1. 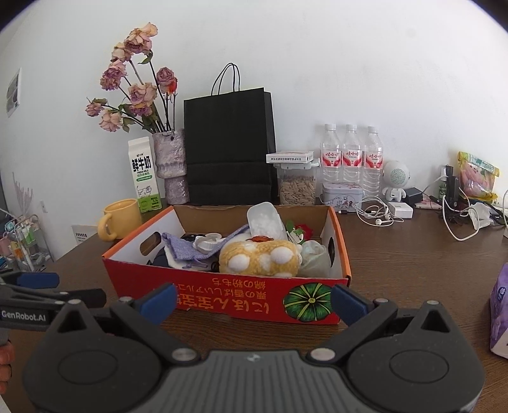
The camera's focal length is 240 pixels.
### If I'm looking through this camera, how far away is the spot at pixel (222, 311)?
10.8 inches

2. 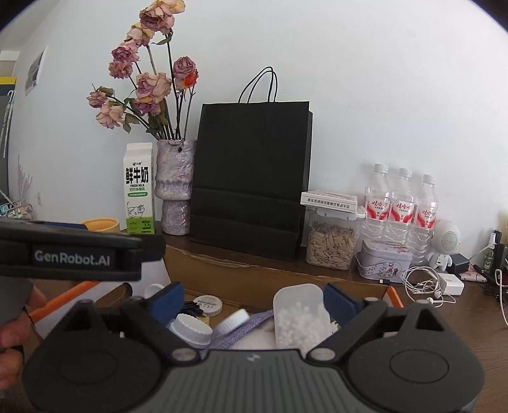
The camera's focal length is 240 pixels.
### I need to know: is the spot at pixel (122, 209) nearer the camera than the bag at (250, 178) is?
No

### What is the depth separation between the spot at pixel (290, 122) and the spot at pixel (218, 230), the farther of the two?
4.2 inches

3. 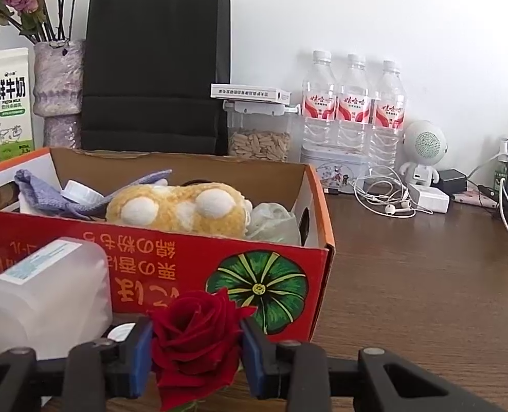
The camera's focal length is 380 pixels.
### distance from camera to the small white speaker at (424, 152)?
24.7 inches

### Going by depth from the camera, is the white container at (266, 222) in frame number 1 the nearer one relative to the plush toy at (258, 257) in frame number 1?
No

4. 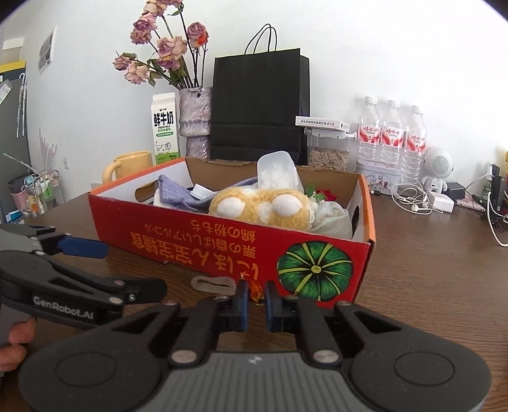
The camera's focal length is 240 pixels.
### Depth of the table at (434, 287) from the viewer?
7.9 inches

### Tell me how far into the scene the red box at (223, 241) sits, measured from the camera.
7.8 inches

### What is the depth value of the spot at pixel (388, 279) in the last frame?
8.7 inches

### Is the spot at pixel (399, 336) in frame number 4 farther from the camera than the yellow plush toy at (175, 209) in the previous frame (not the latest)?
No

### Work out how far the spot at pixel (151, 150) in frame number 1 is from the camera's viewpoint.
26.2 inches

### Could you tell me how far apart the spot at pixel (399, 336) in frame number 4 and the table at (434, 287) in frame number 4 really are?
8.7 inches

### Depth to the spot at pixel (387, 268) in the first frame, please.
13.7 inches

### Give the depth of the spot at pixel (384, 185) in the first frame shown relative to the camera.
24.4 inches

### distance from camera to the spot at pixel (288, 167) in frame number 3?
16.6 inches

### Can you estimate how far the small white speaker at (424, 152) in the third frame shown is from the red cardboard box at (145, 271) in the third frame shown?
22.3 inches

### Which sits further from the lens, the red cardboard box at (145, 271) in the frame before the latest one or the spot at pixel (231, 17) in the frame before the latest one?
The spot at pixel (231, 17) in the frame before the latest one

